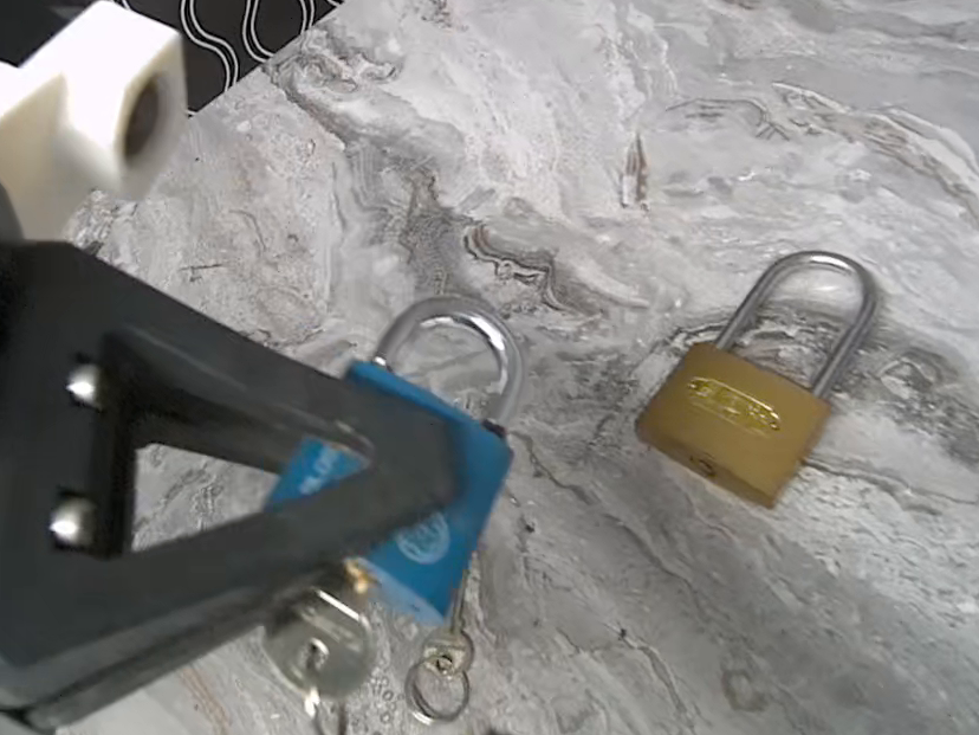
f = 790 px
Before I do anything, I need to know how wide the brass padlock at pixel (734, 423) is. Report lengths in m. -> Approx. 0.050 metres.
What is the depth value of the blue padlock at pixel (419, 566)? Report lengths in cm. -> Approx. 14.1 centimetres.
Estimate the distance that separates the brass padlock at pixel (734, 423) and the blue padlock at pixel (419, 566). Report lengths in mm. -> Approx. 209 millimetres.
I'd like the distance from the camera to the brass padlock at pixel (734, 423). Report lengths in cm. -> Approx. 30.5 centimetres.
